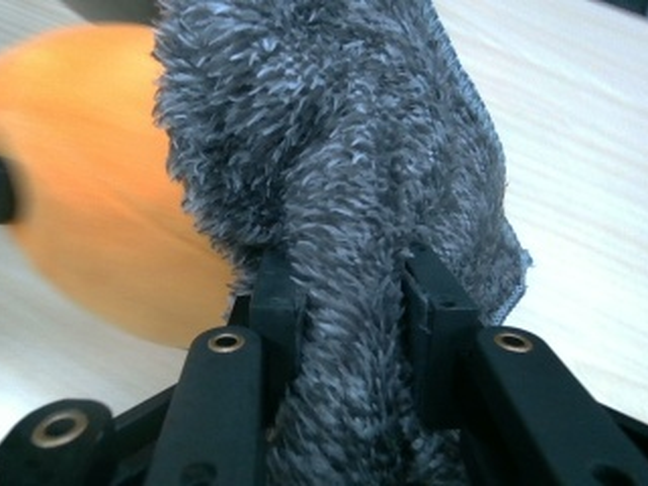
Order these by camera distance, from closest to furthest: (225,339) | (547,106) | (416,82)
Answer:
(225,339), (416,82), (547,106)

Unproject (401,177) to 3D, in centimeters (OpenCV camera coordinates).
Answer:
(1.6, -1.3, 9.0)

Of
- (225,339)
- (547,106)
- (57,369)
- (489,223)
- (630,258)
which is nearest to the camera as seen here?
(225,339)

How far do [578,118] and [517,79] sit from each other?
2.01 inches

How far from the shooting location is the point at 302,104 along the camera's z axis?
0.277 ft

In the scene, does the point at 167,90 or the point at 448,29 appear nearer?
the point at 167,90

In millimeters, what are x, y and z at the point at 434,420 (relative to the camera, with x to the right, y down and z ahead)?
(19, 31, 79)

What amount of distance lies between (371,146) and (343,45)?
0.021 m

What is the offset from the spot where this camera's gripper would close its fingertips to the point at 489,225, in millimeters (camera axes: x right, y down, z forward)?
(40, -11, 7)

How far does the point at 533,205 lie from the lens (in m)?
0.274

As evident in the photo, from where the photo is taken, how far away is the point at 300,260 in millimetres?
83

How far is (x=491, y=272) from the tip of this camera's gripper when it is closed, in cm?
4.3

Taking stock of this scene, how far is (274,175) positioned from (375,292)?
3.1 centimetres

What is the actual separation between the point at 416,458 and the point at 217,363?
40mm

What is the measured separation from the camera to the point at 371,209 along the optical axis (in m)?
0.085

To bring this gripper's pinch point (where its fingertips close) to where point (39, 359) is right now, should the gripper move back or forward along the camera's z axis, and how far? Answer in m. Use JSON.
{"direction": "forward", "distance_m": 0.078}

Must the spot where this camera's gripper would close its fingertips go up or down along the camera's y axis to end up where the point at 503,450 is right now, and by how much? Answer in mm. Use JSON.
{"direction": "down", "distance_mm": 23}

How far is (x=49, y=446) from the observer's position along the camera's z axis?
52 millimetres

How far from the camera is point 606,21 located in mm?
390

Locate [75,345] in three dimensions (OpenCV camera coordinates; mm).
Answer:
(-113, 47, 196)

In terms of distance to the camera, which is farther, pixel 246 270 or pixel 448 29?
pixel 448 29

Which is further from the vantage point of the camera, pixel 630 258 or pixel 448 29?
pixel 448 29

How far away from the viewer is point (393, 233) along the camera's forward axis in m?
0.087

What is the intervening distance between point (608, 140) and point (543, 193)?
0.263 ft

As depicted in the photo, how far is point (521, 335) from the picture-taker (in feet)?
0.238

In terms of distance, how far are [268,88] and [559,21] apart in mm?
397

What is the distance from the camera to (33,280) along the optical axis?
8.14 inches
